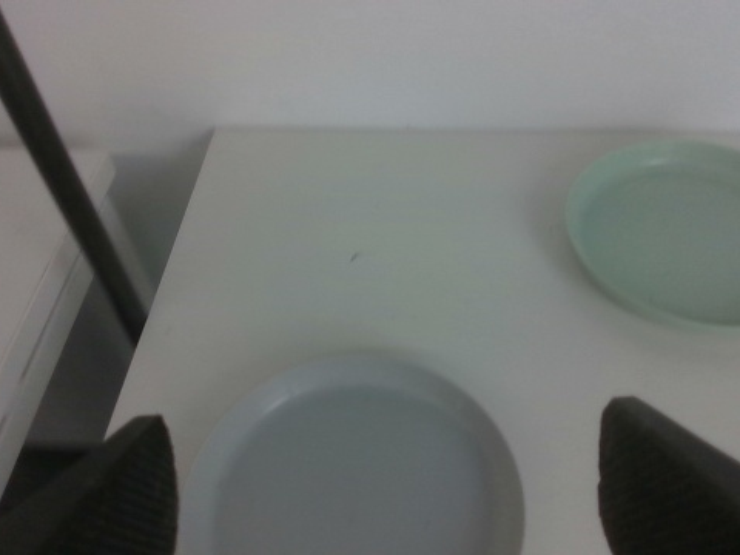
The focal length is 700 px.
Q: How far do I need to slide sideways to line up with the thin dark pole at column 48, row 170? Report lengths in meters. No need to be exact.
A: 0.19 m left
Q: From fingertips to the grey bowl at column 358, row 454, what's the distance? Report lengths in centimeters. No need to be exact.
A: 31 cm
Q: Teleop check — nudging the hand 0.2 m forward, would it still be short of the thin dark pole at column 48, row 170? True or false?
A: True
